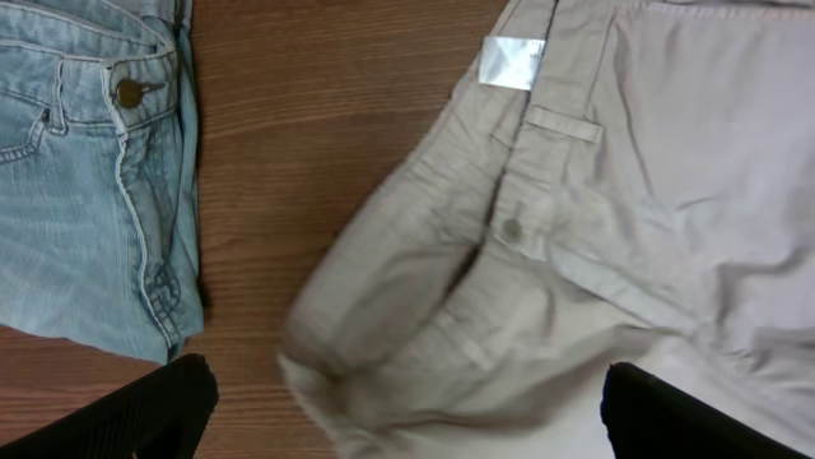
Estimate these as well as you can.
### Using the white label as the anchor, say whether the cloth near (99, 195) is right or left of it in the image.
left

### Is 17 inches forward too far, in the sense that the gripper's fingertips would go past the white label? Return a boolean.
True

### With the white label as the fixed target, is the cloth near (99, 195) moved down or up in the image?
up

